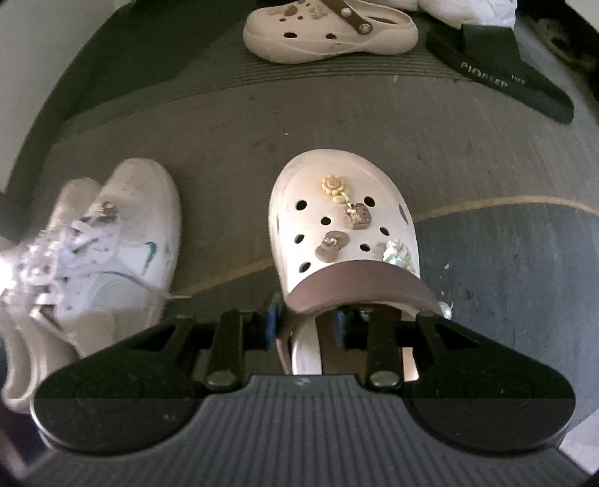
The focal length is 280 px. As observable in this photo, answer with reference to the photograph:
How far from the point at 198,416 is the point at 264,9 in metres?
0.436

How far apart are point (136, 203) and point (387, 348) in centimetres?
22.4

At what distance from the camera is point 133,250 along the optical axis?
0.197 metres

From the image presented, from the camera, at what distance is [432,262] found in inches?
8.99

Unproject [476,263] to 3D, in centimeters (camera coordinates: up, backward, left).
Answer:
(-2.7, -22.4, -16.0)

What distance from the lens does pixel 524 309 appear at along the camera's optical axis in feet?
0.666

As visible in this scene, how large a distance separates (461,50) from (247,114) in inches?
12.94

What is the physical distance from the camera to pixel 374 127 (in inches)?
11.11

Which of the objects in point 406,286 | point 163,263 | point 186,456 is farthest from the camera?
point 163,263

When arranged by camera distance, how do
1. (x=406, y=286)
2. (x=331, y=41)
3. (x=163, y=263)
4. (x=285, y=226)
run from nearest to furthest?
(x=406, y=286), (x=285, y=226), (x=163, y=263), (x=331, y=41)

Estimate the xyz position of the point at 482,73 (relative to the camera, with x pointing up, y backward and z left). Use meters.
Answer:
(0.234, -0.293, -0.259)

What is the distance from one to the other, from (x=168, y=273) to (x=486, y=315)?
0.289 m

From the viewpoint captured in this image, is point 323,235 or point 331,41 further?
point 331,41

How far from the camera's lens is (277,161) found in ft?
0.901

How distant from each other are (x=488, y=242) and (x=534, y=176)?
131 mm

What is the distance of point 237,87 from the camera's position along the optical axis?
0.322 meters

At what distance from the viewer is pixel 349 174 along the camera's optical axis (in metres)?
0.157

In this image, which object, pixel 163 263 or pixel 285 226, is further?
pixel 163 263

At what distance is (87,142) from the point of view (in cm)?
32.2

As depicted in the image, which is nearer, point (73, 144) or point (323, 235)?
point (323, 235)

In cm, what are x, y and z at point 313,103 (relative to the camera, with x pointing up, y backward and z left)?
(15.3, -30.0, -1.1)

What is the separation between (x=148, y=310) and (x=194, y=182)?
0.140m

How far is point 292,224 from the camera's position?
0.148 m
